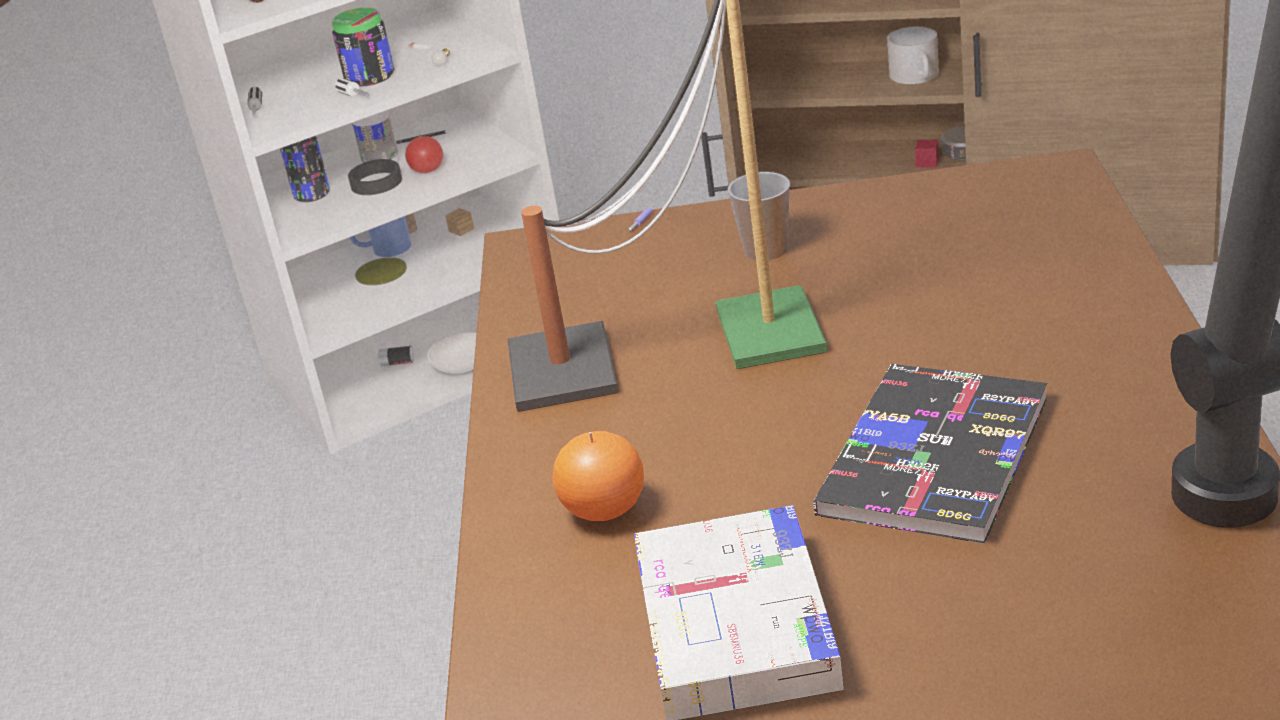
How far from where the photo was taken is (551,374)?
174.0 centimetres

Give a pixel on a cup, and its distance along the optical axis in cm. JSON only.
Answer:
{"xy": [772, 212], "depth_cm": 186.6}

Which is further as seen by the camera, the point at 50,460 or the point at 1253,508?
the point at 50,460

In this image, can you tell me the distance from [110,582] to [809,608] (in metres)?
1.778

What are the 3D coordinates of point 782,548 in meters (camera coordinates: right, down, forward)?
(0.118, 0.156, 1.424)

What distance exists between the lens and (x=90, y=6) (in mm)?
5330

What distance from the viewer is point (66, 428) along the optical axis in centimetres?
324.2

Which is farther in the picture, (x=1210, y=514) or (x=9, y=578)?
(x=9, y=578)

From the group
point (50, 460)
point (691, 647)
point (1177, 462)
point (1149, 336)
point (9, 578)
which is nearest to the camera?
point (691, 647)

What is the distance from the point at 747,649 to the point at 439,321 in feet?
6.901

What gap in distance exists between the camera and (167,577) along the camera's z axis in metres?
2.807

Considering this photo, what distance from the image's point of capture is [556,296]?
1717 mm

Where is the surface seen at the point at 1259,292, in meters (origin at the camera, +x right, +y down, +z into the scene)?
(0.467, -0.051, 1.297)

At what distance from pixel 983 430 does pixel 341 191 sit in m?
1.712

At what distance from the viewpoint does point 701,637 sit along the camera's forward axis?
1.346 meters

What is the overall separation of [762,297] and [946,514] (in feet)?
1.229

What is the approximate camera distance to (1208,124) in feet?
9.900

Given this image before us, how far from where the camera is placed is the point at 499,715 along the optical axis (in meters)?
1.356

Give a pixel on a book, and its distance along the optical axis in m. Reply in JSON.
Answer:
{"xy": [933, 453], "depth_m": 1.536}
